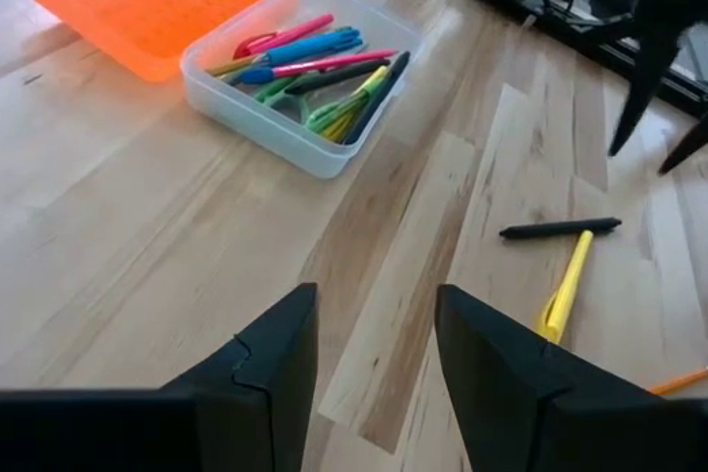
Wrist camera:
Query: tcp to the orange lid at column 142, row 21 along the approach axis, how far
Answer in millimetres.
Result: 270 millimetres
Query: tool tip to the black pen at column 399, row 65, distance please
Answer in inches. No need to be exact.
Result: 13 inches
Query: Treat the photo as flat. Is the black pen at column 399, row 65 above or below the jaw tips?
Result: above
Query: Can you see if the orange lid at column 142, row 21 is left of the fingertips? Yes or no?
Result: yes
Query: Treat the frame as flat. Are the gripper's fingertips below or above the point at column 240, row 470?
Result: above
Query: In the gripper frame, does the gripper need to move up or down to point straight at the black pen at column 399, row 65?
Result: up
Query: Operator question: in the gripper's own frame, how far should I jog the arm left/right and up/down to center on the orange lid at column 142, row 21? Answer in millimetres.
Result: left 164 millimetres / up 92 millimetres
